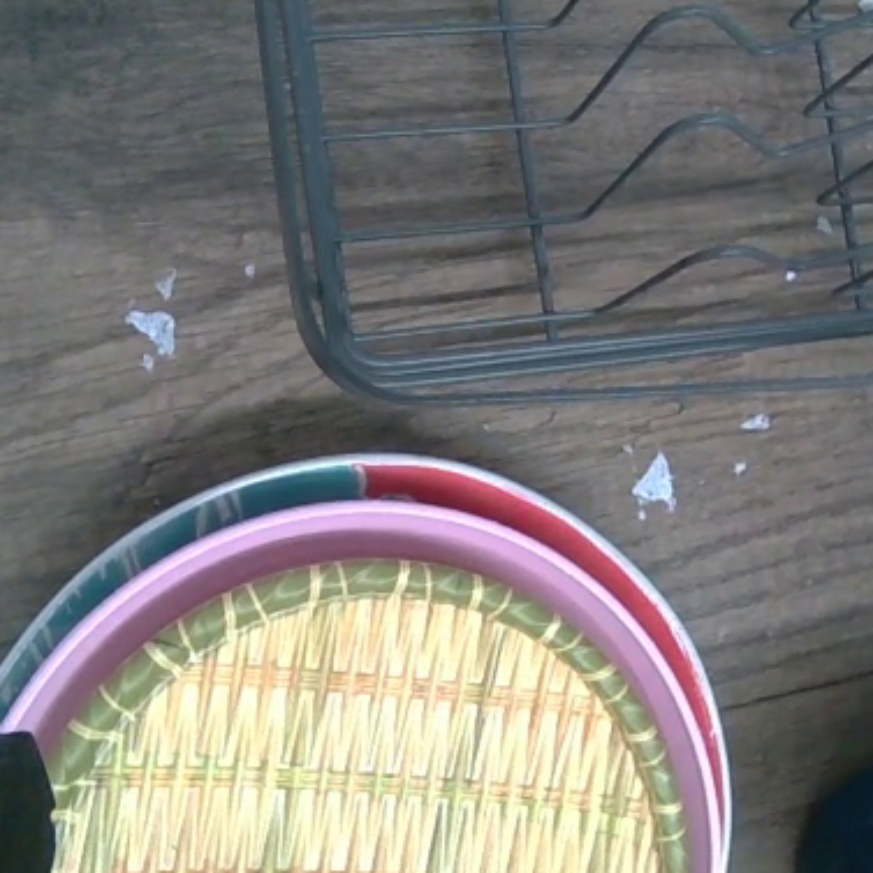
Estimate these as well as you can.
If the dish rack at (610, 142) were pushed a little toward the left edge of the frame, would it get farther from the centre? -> no
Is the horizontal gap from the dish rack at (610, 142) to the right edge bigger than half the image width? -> no
